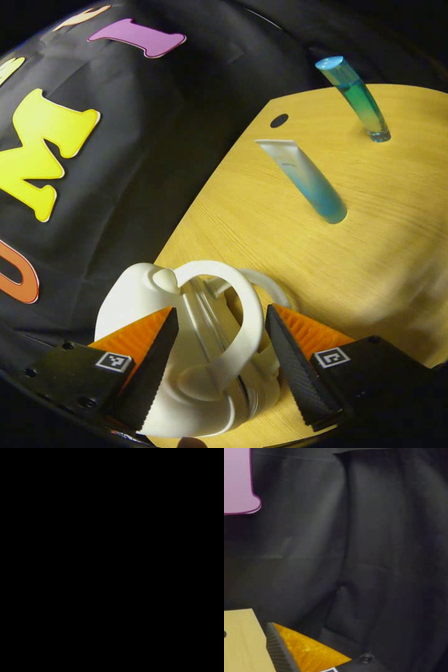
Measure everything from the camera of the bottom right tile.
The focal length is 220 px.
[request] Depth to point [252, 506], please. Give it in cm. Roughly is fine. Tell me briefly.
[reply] In camera coordinates, point [252, 506] has a depth of 61 cm.
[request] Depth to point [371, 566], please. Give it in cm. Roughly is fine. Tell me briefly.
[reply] In camera coordinates, point [371, 566] has a depth of 91 cm.
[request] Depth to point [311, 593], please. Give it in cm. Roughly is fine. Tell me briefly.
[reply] In camera coordinates, point [311, 593] has a depth of 89 cm.
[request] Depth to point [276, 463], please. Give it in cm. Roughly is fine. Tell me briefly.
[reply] In camera coordinates, point [276, 463] has a depth of 65 cm.
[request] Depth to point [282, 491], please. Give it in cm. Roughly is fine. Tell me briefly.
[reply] In camera coordinates, point [282, 491] has a depth of 70 cm.
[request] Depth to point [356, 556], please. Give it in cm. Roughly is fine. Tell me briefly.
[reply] In camera coordinates, point [356, 556] has a depth of 94 cm.
